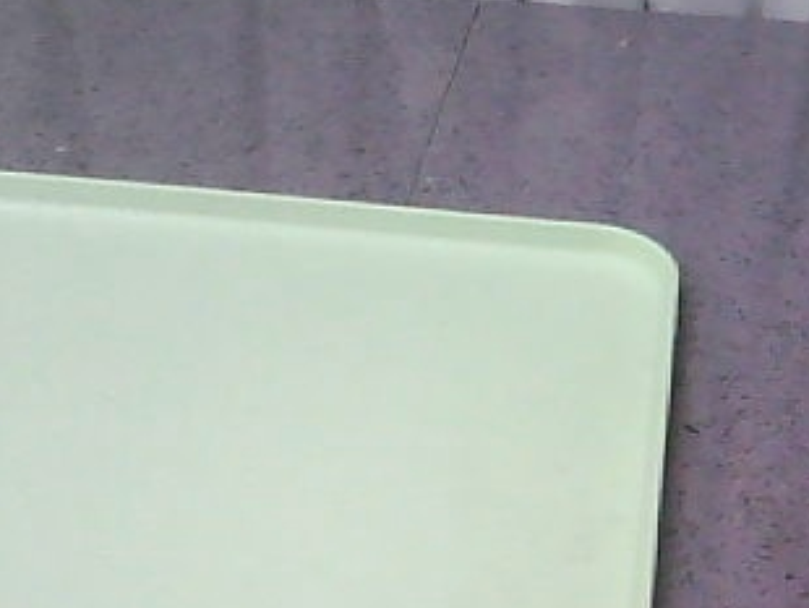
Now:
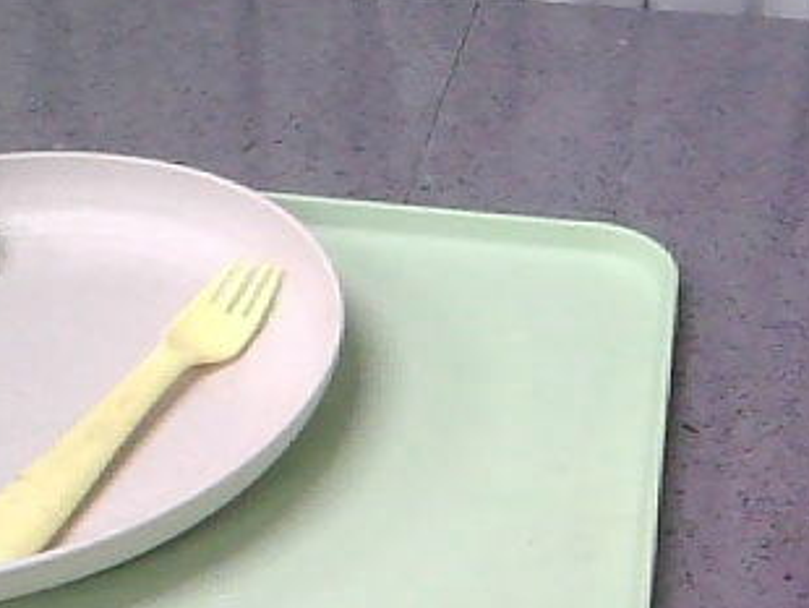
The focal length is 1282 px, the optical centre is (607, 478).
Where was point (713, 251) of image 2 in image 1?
[714, 253]
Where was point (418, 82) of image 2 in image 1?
[419, 84]
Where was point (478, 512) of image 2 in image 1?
[480, 513]
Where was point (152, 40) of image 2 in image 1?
[153, 43]
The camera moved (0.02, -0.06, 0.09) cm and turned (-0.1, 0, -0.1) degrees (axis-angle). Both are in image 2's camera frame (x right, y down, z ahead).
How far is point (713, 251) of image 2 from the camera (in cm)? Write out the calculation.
Same point in image 1: (714, 253)
Lens distortion: small
Corrected for the turn = (714, 253) rotated by (0.1, 0, 0.1) degrees = (714, 251)
Parallax in x = 714 - 713 = 1 px, too small to triangulate
Depth ~ 51.8 cm
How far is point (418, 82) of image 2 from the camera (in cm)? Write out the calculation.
Same point in image 1: (419, 84)
Lens distortion: small
Corrected for the turn = (419, 84) rotated by (0.1, 0, 0.1) degrees = (420, 81)
Parallax in x = 420 - 418 = 2 px, too small to triangulate
Depth ~ 61.9 cm
